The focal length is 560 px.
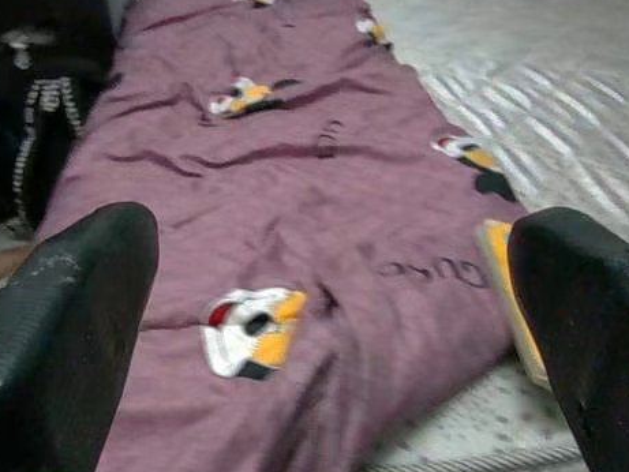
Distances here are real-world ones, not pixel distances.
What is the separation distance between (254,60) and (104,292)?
85.3 cm

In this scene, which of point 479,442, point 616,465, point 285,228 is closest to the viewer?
point 616,465

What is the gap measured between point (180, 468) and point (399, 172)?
0.387m

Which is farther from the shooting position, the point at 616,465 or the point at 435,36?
the point at 435,36

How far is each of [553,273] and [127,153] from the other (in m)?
0.631

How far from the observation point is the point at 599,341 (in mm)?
75

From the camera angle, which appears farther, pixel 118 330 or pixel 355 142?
pixel 355 142

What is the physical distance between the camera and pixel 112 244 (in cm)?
8.0

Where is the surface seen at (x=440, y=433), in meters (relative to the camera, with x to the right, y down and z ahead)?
(0.080, 0.125, 0.365)

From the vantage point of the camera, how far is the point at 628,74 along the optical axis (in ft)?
2.738

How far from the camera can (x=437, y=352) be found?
360 mm

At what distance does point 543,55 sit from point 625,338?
3.158 ft

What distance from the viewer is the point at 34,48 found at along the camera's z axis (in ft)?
3.546

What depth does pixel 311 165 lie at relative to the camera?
0.610 meters

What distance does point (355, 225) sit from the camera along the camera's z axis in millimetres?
525

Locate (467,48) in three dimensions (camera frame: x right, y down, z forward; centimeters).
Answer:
(26.5, -32.6, 95.5)

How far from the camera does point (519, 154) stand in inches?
25.87

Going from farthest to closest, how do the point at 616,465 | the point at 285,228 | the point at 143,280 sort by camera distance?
the point at 285,228
the point at 143,280
the point at 616,465

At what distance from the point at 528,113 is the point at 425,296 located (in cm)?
46.6

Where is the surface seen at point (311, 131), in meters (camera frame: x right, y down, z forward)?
(-0.004, -0.124, 0.657)

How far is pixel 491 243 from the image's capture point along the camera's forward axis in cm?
45.8

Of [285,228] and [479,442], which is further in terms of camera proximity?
[285,228]

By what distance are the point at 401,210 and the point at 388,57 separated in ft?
1.460
